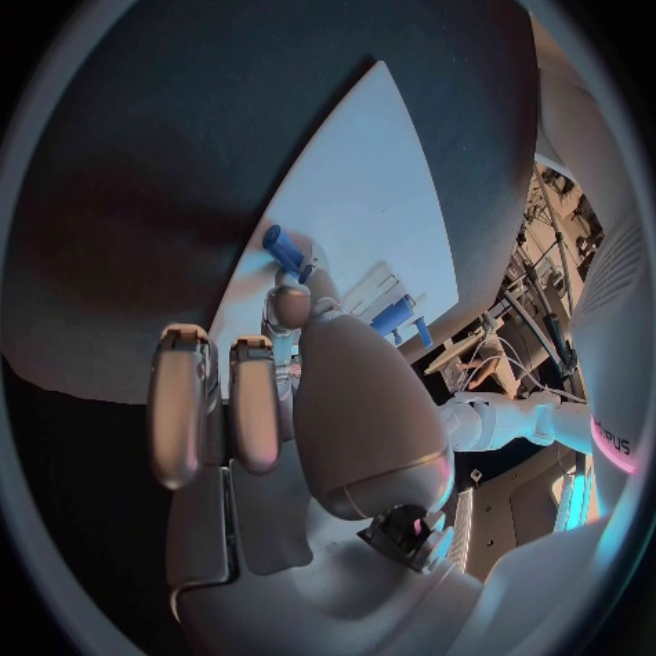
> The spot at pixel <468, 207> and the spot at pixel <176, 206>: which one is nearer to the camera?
The spot at pixel <176, 206>.
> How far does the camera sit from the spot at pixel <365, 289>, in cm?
17.7 cm.
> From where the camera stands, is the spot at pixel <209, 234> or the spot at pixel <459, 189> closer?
The spot at pixel <209, 234>.
